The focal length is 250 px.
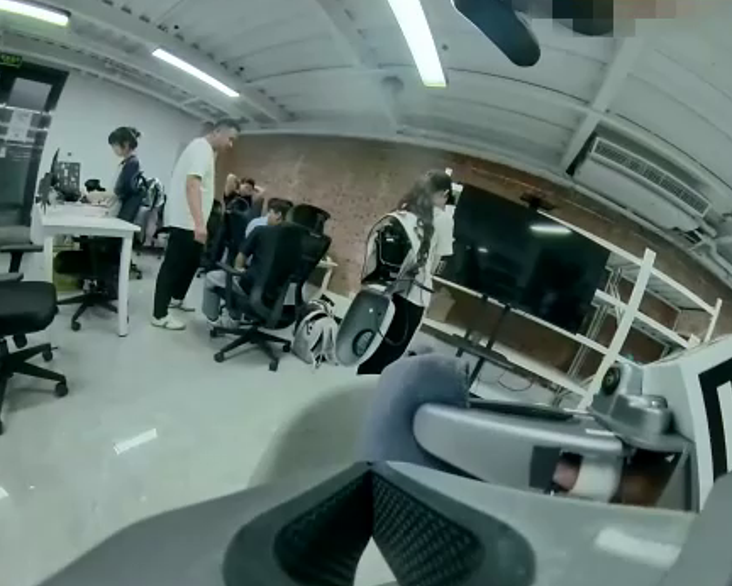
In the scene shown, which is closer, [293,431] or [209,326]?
[293,431]

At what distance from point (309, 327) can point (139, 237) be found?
2.347 metres

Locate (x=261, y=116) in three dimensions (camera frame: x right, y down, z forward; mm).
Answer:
(-1728, -3066, 3878)

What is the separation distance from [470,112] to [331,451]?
3319mm

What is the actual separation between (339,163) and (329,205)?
617 mm

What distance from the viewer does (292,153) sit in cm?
378.0

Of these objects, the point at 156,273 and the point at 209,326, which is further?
the point at 156,273

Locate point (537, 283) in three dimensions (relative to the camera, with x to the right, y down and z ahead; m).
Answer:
(1.230, -0.102, 1.658)

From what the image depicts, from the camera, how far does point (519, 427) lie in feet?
0.327

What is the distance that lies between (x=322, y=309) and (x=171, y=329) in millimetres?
1267

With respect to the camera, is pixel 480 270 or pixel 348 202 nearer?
pixel 480 270

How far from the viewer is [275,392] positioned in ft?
4.796

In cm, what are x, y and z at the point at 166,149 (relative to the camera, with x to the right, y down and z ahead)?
(-337.9, -261.4, 360.9)

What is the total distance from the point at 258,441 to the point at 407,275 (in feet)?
3.673

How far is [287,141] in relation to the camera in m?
3.831

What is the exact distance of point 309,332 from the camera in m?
1.970

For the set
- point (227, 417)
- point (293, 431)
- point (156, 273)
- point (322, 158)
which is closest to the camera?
point (293, 431)

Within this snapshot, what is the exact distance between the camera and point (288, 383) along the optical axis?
63.45 inches

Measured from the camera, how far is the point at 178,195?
153.1 cm

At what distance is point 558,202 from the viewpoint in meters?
2.392

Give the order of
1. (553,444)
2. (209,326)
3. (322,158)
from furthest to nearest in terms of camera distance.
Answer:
(322,158), (209,326), (553,444)

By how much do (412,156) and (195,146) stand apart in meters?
2.395

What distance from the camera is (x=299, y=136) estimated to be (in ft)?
12.313
